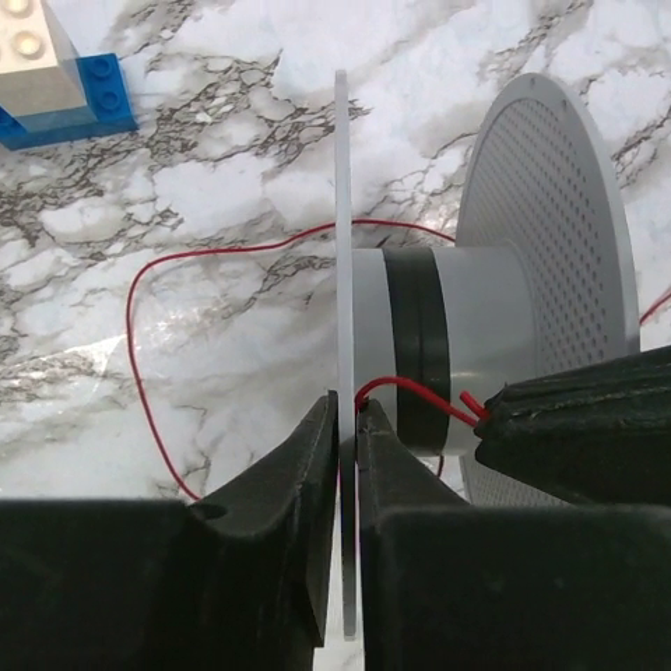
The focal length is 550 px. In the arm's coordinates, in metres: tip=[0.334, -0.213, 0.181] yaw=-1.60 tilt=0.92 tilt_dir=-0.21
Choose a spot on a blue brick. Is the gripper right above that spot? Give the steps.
Blue brick: pixel (99, 70)
Where the gripper would land: (349, 411)
Gap right in the image ≈ -0.098 m
Gap up in the image ≈ 0.154 m
Image right, in the arm's axes = (cos(yaw), sin(yaw)) = (cos(-1.60), sin(-1.60)) = (-0.029, -1.000)
Image up, in the arm's axes = (-sin(yaw), cos(yaw)) = (1.000, -0.029)
Move = gap right * image right + gap up * image up = -0.098 * (-0.029, -1.000) + 0.154 * (1.000, -0.029) = (0.157, 0.094) m
Target = tip + move = (0.334, -0.213) + (0.157, 0.094) = (0.491, -0.119) m
Distance to move = sqrt(0.157^2 + 0.094^2) = 0.183 m
Lined up (within 0.02 m)? 0.183 >= 0.02, so no
